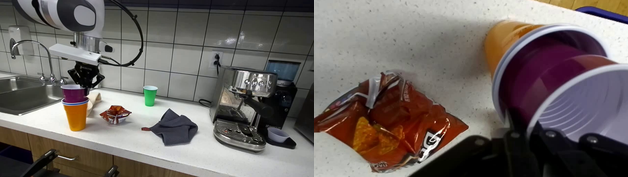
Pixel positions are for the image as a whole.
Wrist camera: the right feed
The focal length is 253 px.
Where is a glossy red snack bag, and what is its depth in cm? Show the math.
Pixel: (388, 124)
Edge pixels: (354, 87), (412, 164)
Size in pixels = sqrt((412 - 354)^2 + (164 - 87)^2) = 96 px
Actual size ≈ 9.6 cm
Distance = focal length * actual size / size in pixels = 253 * 9.6 / 96 = 25.3 cm
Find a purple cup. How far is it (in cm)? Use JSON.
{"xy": [595, 103], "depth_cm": 19.2}
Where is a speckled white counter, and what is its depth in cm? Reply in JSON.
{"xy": [336, 20], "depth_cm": 25.9}
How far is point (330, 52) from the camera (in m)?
0.271
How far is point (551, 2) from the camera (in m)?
1.088
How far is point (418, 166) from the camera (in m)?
0.355
